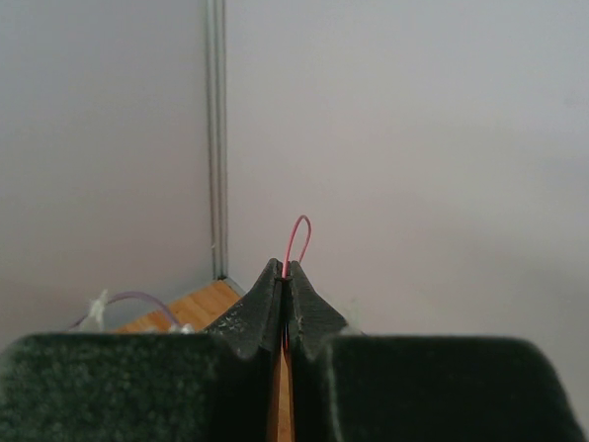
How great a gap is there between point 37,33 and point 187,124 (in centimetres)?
31.1

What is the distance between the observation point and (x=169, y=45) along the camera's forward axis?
0.741 metres

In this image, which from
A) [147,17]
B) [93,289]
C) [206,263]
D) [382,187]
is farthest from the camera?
[206,263]

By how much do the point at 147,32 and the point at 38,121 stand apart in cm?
25.3

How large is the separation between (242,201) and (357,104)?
418 mm

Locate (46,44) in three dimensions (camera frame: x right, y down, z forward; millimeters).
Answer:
(-401, -286, 605)

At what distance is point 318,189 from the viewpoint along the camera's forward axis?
707mm

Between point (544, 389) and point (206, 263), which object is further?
point (206, 263)

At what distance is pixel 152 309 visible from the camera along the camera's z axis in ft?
3.148

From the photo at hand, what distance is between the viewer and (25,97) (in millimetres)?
613

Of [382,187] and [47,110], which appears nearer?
[382,187]

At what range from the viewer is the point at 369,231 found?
2.112 feet

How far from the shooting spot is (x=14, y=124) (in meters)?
0.617

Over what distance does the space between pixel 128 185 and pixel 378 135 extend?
528mm

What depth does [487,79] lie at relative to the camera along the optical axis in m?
0.441

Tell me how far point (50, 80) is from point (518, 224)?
2.417 feet

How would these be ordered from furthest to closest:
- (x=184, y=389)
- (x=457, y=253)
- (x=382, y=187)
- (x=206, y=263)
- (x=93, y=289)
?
(x=206, y=263) → (x=93, y=289) → (x=382, y=187) → (x=457, y=253) → (x=184, y=389)

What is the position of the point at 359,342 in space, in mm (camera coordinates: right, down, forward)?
(6, 11, 33)

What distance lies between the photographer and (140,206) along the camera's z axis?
837mm

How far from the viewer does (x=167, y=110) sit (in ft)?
2.600

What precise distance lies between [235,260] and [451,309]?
60.3 centimetres

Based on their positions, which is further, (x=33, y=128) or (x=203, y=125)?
(x=203, y=125)

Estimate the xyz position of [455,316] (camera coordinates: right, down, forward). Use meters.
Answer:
(0.236, 0.141, 0.568)
